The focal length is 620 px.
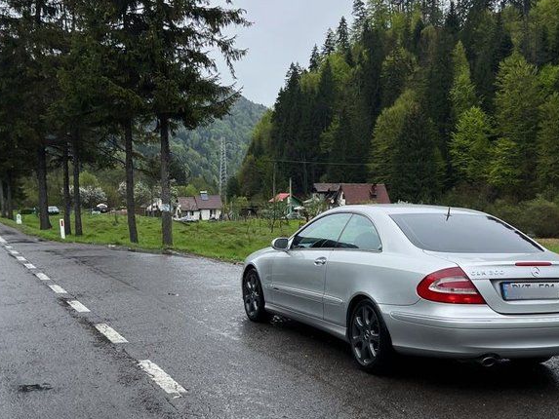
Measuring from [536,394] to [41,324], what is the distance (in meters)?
5.94

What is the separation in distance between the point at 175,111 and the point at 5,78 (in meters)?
14.5

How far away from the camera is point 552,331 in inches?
199

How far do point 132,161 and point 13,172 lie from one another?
33209 mm

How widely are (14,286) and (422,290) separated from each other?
892cm

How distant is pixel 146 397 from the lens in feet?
16.3

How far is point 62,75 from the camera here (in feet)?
74.8

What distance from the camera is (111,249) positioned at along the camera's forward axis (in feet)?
68.9

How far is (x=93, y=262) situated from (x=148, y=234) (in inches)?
804

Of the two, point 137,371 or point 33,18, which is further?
point 33,18

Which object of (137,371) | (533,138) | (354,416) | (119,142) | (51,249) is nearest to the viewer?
(354,416)

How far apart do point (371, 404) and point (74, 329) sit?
14.1 ft

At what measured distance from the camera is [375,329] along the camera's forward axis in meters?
5.58

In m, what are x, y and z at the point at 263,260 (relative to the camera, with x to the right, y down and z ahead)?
(-0.20, 0.66, 7.94)

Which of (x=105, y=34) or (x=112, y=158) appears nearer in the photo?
(x=105, y=34)

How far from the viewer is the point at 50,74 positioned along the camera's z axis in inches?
1108

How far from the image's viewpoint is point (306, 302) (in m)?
6.78

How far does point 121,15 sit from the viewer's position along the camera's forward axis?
826 inches

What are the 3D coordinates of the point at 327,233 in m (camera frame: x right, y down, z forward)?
(0.54, 0.27, 6.91)

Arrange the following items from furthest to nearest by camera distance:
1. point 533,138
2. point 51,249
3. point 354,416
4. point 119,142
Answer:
point 533,138 > point 119,142 > point 51,249 > point 354,416

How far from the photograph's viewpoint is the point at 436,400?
4907 millimetres

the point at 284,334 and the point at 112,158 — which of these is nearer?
the point at 284,334

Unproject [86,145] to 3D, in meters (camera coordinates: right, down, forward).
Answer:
(-9.21, -3.04, 29.40)
